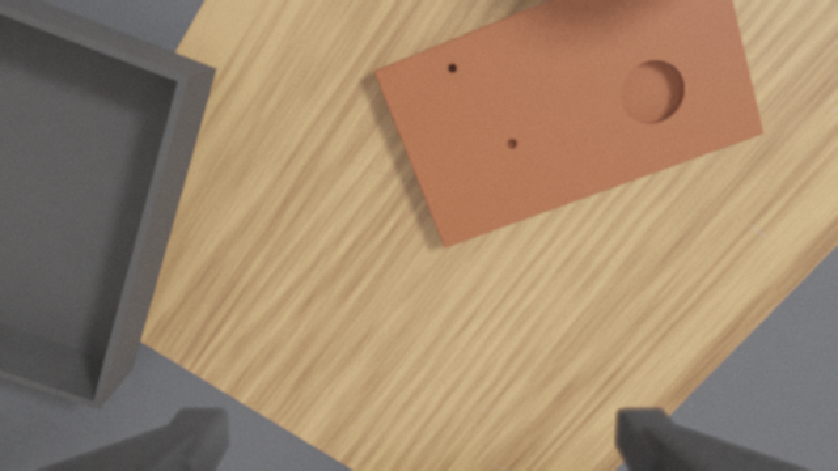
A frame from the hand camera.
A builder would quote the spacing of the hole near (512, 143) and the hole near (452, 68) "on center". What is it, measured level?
4.2cm
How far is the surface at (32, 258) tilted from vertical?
90°
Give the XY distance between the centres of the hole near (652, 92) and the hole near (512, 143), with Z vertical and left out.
6.4cm
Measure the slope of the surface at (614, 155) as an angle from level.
0°
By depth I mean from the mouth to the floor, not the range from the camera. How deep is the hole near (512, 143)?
0.3cm
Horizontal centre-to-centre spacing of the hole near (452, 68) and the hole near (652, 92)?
8.7cm
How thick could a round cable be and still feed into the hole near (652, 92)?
2.8cm
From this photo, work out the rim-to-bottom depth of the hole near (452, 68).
0.6cm
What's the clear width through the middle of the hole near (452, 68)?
0.4cm
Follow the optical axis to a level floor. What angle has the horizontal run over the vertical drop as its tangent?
19°
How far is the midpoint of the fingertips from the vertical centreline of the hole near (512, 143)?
3.7cm
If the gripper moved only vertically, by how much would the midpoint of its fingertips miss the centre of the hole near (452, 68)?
4.0cm
